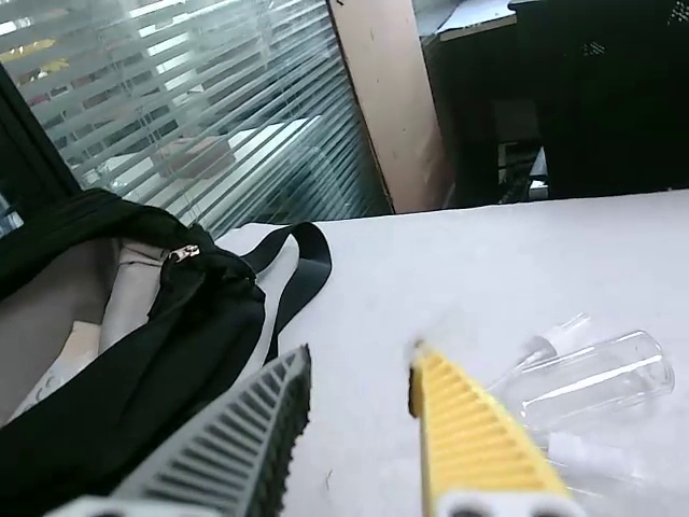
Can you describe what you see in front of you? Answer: I see a white table with an open black bag on the left and some clear tube-like items on the right, with window blinds behind and my gripper's two fingers in front.
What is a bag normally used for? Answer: Carrying and storing things
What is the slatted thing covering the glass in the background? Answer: Window blinds
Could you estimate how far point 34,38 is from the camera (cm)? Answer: Approx. 55.0 cm
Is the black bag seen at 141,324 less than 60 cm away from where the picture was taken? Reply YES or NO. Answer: YES
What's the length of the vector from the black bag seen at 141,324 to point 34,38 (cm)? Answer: Approx. 38.3 cm
